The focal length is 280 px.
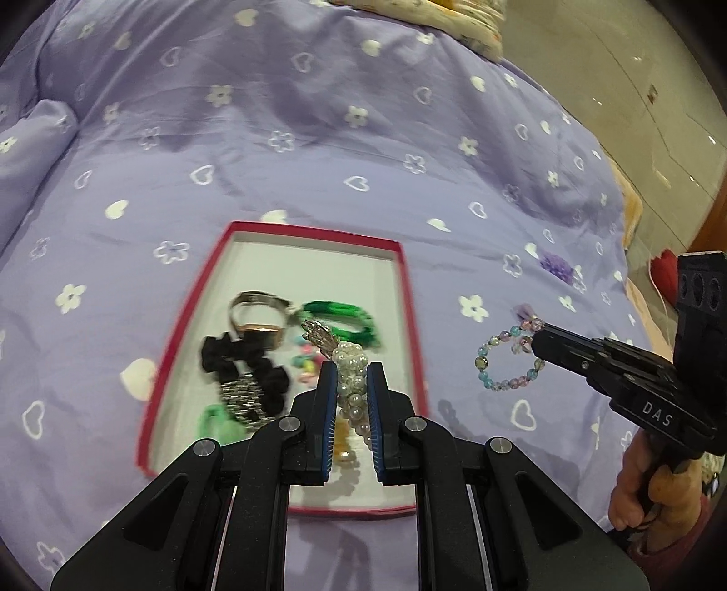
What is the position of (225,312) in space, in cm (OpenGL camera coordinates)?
(-12.3, -1.2, -25.7)

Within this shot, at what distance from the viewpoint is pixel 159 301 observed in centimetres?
23.4

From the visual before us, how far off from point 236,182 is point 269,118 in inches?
5.22

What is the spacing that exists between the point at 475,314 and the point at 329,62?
0.462m

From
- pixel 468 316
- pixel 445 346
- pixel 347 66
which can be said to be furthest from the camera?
pixel 347 66

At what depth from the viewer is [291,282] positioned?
29.9 cm

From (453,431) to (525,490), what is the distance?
0.607 feet

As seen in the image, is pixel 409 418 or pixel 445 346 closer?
pixel 409 418

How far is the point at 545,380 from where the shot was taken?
0.921 feet

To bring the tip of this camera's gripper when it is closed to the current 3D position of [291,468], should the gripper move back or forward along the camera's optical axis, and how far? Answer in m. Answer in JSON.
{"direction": "back", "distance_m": 0.064}

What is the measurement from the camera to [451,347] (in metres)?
0.285

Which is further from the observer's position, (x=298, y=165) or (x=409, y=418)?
(x=298, y=165)

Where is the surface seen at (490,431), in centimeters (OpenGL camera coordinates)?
(13.4, -12.5, -22.3)

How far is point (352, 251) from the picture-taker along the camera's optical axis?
34.5 centimetres

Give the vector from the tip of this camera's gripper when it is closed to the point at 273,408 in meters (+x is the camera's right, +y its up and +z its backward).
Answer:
(-0.059, -0.048, -0.067)

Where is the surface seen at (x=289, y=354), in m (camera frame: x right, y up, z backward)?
(-0.054, -0.049, -0.243)

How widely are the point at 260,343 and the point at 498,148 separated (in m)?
0.585

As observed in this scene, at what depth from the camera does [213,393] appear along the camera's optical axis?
0.202 meters

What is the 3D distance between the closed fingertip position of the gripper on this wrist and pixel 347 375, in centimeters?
0.8

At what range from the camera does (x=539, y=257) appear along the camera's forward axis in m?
0.475

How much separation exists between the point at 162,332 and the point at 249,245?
0.151 meters

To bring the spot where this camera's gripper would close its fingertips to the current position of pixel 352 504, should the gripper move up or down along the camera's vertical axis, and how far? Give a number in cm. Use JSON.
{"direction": "down", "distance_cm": 11.4}

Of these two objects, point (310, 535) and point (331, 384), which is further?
point (310, 535)

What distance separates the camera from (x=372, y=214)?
387 mm

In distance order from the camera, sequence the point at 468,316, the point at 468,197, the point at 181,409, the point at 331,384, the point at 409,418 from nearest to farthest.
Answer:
the point at 409,418 < the point at 331,384 < the point at 181,409 < the point at 468,316 < the point at 468,197

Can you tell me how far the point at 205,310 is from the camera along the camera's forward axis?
250 mm

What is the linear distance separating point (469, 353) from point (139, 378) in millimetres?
327
